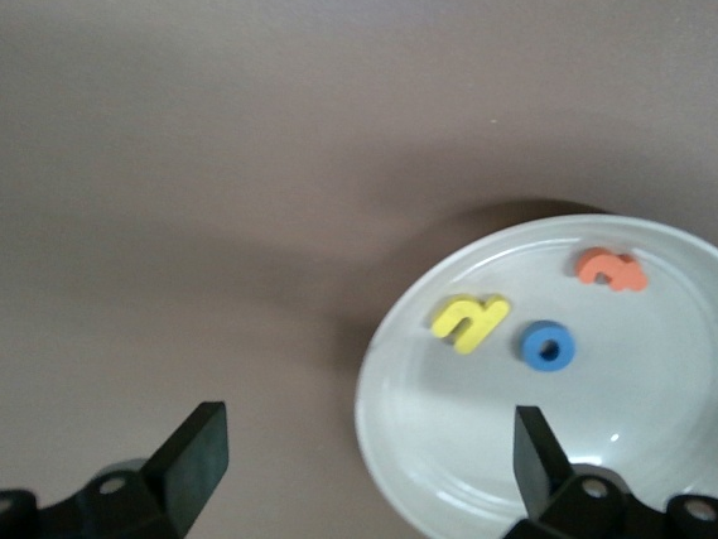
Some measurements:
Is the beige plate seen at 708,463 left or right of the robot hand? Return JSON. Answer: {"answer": "right"}
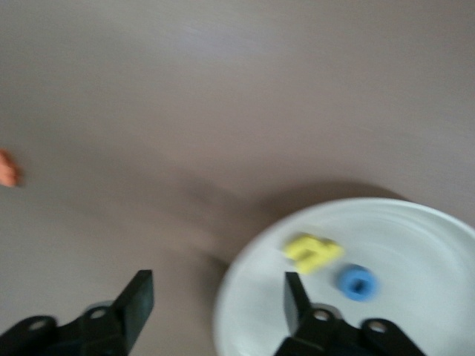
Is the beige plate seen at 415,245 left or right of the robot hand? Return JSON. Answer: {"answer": "right"}
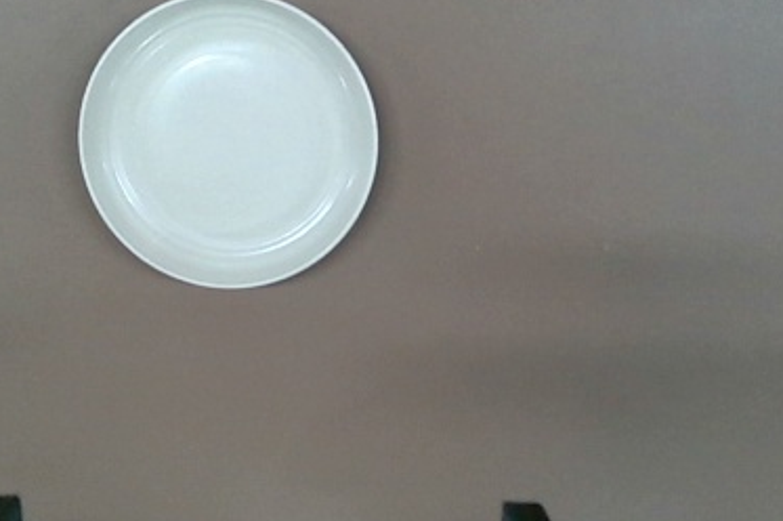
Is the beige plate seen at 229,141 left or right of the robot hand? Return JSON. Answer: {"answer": "left"}
